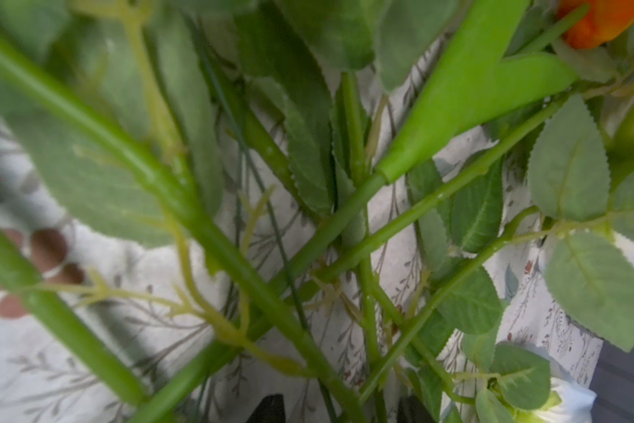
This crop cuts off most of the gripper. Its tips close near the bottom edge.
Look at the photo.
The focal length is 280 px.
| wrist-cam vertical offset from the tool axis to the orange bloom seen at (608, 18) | Up: 11.5cm. |
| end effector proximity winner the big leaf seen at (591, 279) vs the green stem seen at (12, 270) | The green stem. |
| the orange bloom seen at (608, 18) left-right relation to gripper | Right. |
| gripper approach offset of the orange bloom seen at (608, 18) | 8.6cm. |
